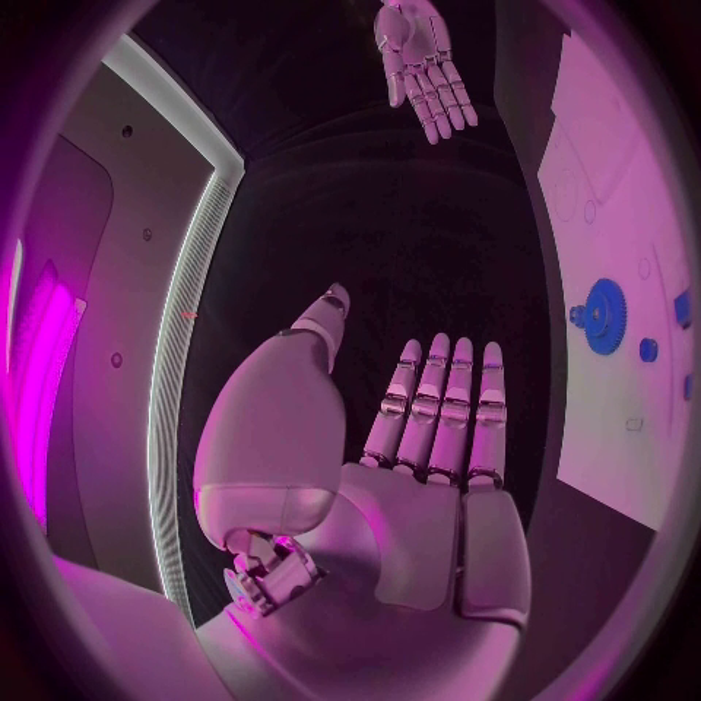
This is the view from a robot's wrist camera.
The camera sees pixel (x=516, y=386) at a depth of 40.1 cm.
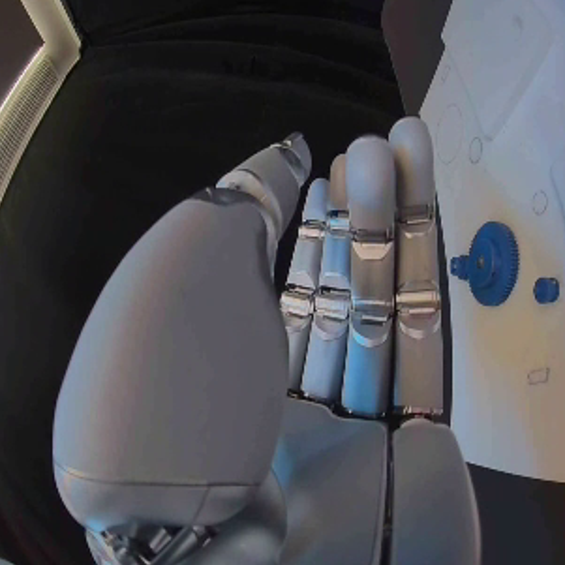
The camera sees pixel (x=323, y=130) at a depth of 68.9 cm.
